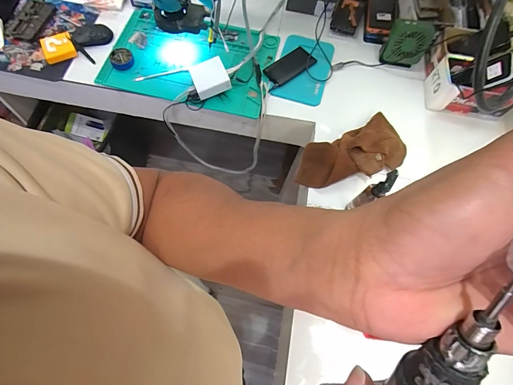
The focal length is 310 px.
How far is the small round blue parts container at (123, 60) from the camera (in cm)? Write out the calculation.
Edges: (109, 59), (134, 59)
True size across the view: about 6.9 cm
Apparent size = 134 - 109 = 25 px
Depth = focal length * true size / apparent size = 310 * 6.9 / 25 = 85.6 cm
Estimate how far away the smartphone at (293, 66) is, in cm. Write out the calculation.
Edges: (269, 80), (309, 53)
True size across the view: about 13.4 cm
Apparent size = sqrt((309 - 269)^2 + (80 - 53)^2) = 48 px
Depth = focal length * true size / apparent size = 310 * 13.4 / 48 = 86.5 cm
